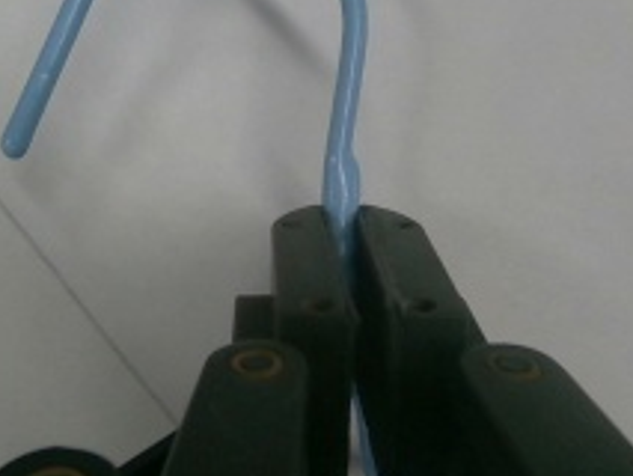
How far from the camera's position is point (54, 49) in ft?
0.30

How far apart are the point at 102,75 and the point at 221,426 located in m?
0.09

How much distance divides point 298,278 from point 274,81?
2.29 inches

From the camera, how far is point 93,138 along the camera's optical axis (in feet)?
0.40

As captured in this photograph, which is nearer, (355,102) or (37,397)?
(355,102)

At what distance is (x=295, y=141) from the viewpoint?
4.94 inches

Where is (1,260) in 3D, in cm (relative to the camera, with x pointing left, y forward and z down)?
(6.0, 11.9, 0.4)

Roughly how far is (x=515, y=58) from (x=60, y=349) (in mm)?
105

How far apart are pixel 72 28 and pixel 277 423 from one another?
6.7cm

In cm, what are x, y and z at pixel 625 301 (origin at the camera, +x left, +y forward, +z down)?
(-5.9, 12.7, 1.2)

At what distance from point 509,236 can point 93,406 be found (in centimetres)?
8.5

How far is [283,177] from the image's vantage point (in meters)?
0.12

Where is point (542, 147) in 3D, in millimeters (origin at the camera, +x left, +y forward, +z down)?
(-44, 129, -18)

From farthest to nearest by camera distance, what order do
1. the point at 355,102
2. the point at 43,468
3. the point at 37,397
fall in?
the point at 37,397, the point at 355,102, the point at 43,468

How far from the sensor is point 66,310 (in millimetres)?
120

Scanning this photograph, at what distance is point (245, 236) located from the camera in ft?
0.40

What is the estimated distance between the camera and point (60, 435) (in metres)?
0.12

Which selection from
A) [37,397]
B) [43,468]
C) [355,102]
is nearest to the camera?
[43,468]

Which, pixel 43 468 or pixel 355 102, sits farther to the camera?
pixel 355 102

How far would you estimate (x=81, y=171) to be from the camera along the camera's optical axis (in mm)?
122

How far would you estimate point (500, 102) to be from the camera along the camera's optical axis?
0.13m

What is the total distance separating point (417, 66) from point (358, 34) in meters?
0.04

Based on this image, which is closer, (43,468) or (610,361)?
(43,468)
